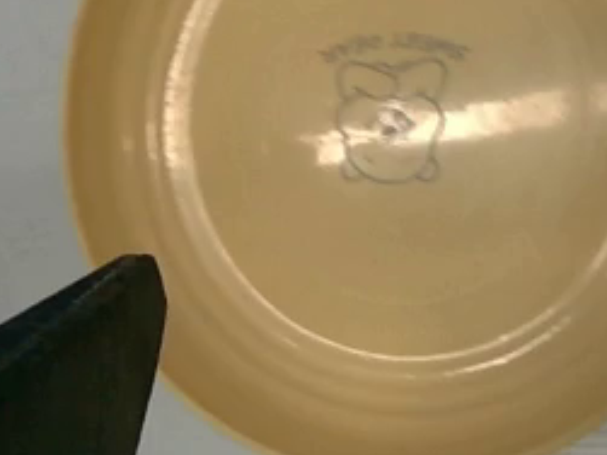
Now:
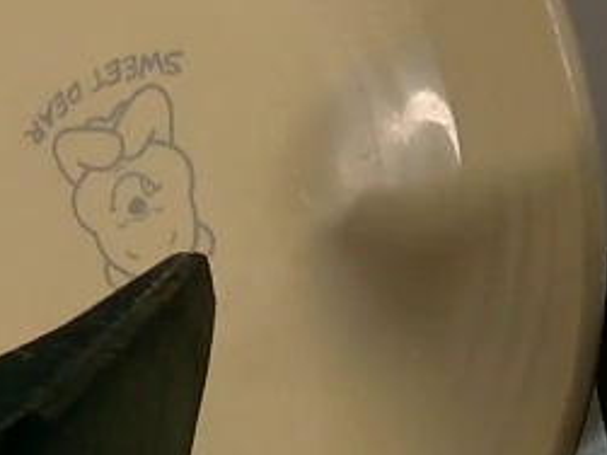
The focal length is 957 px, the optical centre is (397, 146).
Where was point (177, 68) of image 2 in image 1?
[461, 57]
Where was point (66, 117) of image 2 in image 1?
[360, 54]
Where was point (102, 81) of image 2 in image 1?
[399, 42]
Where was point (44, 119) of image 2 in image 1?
[341, 49]
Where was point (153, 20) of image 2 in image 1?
[456, 21]
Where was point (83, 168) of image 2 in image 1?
[357, 91]
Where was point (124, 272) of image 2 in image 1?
[360, 168]
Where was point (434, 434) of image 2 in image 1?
[549, 334]
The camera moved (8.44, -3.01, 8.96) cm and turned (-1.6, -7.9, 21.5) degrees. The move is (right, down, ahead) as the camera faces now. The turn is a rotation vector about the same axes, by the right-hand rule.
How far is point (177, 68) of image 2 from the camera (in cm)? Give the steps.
Match in image 1: (461, 57)
Lens distortion: small
Corrected for the turn = (461, 57) rotated by (1.6, 7.9, -21.5) degrees = (550, -14)
Shift in x = 550 - 177 = 373 px
Pixels from centre = 550 - 397 = 153 px
Depth = (focal length * move right - pixels from centre * move ahead) / shift = (957 * 8.44 - 153 * 8.96) / 373 = (8077.08 - 1370.88) / 373 = 6706.2 / 373 = 18.0 cm
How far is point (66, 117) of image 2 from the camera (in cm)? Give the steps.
Match in image 1: (360, 54)
Lens distortion: small
Corrected for the turn = (360, 54) rotated by (1.6, 7.9, -21.5) degrees = (453, 23)
Shift in x = 453 - 66 = 387 px
Pixels from centre = 453 - 397 = 56 px
Depth = (focal length * move right - pixels from centre * move ahead) / shift = (957 * 8.44 - 56 * 8.96) / 387 = (8077.08 - 501.76) / 387 = 7575.32 / 387 = 19.6 cm
